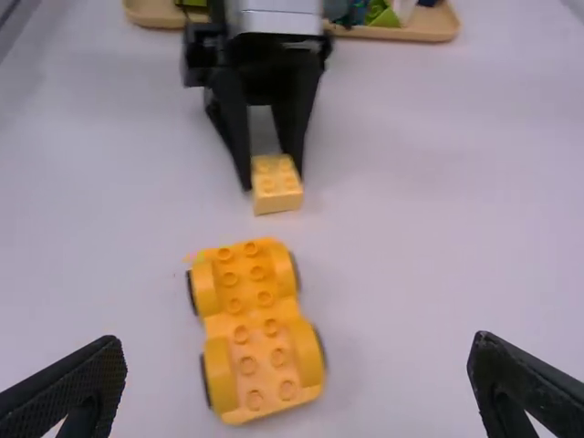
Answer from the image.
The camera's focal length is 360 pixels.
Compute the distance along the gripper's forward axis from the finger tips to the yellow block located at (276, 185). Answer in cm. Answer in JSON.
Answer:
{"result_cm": 16}
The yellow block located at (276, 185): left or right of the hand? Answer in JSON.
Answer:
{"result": "left"}
